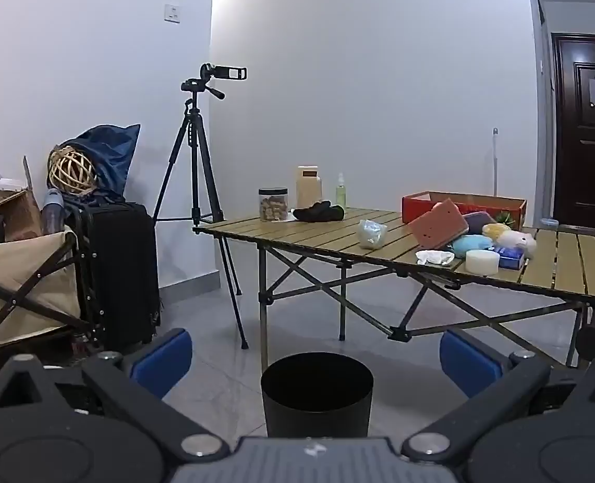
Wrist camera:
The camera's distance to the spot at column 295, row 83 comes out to 9.0 ft.
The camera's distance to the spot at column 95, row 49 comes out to 4.3 ft.
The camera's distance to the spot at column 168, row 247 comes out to 5.8 ft.
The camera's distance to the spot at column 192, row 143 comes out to 4.8 ft.
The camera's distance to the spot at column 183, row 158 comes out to 5.7 ft.
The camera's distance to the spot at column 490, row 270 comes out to 2.0 ft.
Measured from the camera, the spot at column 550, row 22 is 10.1 ft away.
